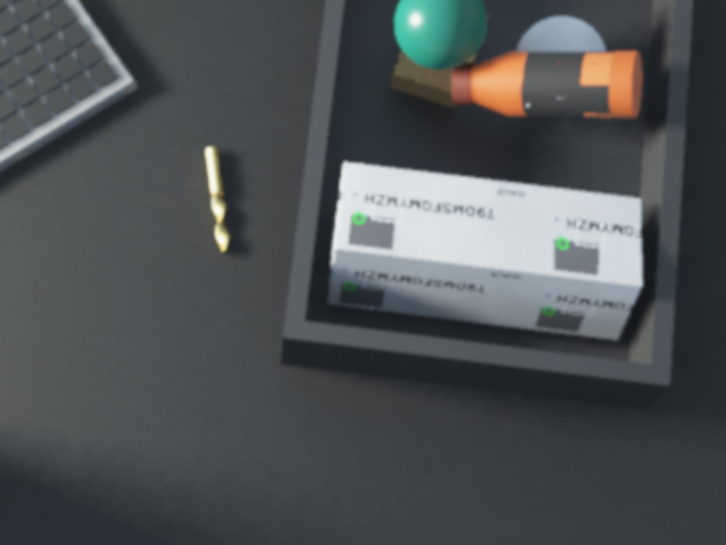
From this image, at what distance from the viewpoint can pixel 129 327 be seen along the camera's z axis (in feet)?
3.865

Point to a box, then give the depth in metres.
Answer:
(485, 252), 1.121 metres

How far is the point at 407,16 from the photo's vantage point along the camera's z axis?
3.774 ft

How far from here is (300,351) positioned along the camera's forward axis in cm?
113.7

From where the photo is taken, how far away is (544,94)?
3.782 feet
